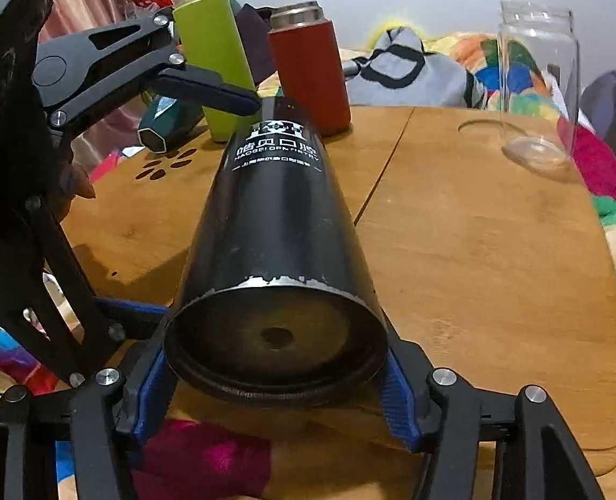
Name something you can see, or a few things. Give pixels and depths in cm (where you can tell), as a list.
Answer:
- wooden table (494, 249): 16.2 cm
- tall black cup (279, 227): 8.8 cm
- clear glass jar (536, 83)
- red bottle (309, 67): 26.7 cm
- green bottle (215, 61): 29.9 cm
- teal faceted cup (161, 125): 36.7 cm

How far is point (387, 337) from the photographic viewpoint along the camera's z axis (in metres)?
0.086

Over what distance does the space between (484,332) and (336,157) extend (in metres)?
0.188

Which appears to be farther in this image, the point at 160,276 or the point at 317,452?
the point at 160,276

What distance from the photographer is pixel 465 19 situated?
1.234 meters

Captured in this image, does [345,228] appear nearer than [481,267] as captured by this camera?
Yes

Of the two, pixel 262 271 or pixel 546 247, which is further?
pixel 546 247

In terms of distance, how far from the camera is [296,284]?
72mm

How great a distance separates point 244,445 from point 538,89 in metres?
0.301

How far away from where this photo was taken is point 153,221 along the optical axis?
24.3cm

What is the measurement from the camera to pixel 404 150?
26.2cm

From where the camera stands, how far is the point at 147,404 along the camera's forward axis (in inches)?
2.70

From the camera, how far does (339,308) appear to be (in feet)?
0.255

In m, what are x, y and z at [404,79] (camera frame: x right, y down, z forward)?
(0.178, -0.296, 0.513)

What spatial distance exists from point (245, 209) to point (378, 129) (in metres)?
0.246

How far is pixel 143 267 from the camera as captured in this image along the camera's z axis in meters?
0.200

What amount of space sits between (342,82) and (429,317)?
0.240 meters

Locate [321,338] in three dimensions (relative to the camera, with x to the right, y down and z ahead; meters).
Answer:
(0.004, 0.023, 0.084)
